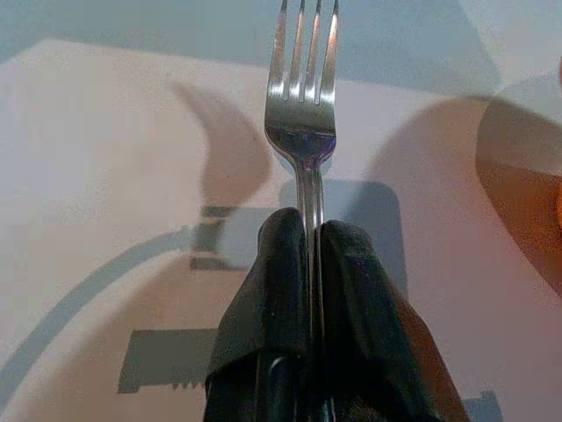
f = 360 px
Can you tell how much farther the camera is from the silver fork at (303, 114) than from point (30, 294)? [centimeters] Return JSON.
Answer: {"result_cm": 2.8}
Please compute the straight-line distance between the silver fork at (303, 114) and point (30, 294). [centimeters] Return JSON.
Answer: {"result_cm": 10.3}
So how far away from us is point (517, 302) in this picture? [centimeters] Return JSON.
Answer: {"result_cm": 13.3}
